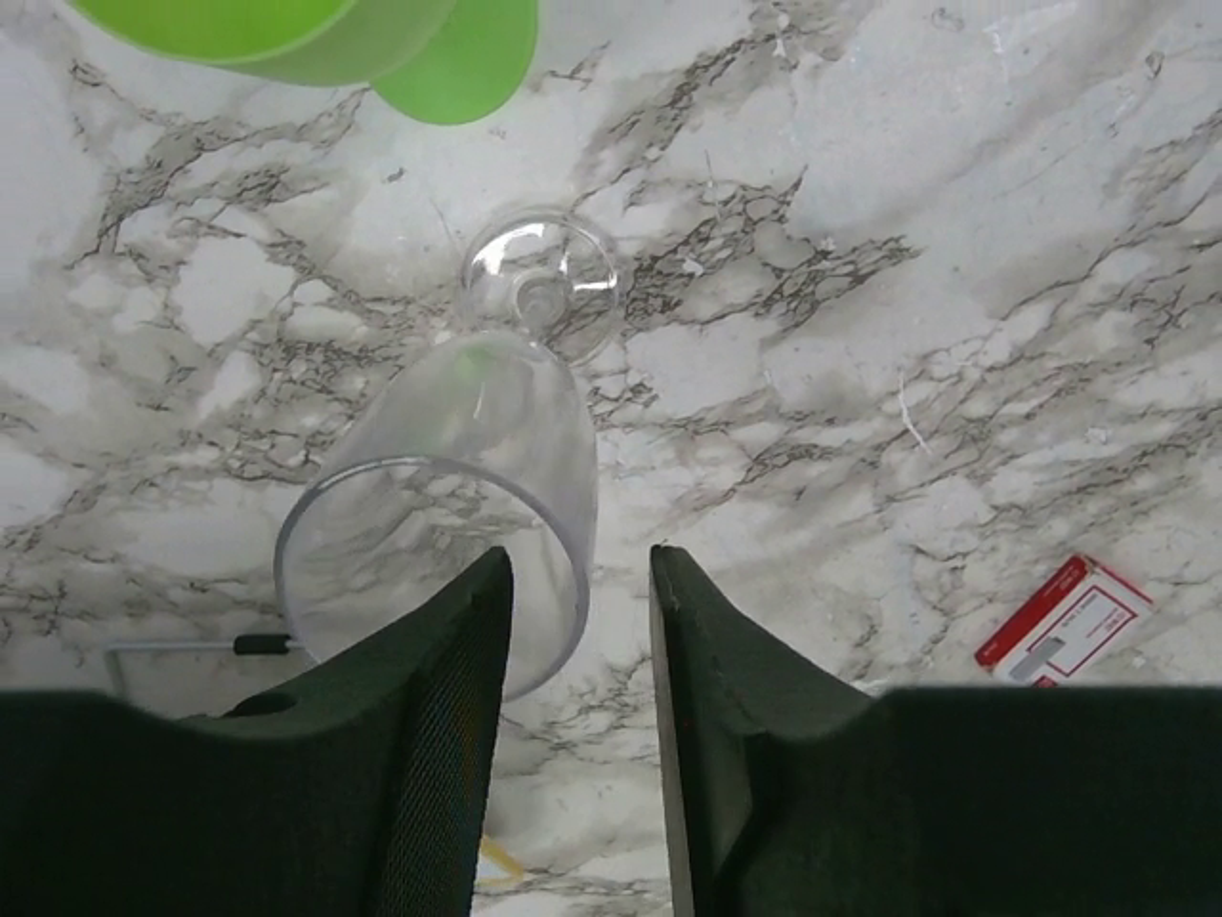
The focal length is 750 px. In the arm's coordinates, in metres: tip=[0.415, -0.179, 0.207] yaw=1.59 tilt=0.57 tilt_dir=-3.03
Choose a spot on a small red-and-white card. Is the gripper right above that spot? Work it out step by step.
Small red-and-white card: pixel (1089, 606)
Going straight down, the gripper lands at: (623, 379)
Offset right in the picture ≈ 0.212 m
Offset up in the picture ≈ -0.099 m
Picture right, in the arm's axes = (cos(yaw), sin(yaw)) = (cos(1.59), sin(1.59)) = (-0.019, 1.000)
Picture up, in the arm's axes = (-sin(yaw), cos(yaw)) = (-1.000, -0.019)
Move = offset right · picture right + offset up · picture up = 0.212 · (-0.019, 1.000) + (-0.099) · (-1.000, -0.019) = (0.095, 0.214) m
Target = tip + move = (0.415, -0.179) + (0.095, 0.214) = (0.510, 0.035) m
Length of the move = √(0.095² + 0.214²) = 0.234 m
Lined up (within 0.02 m)? 0.234 ≥ 0.02, so no
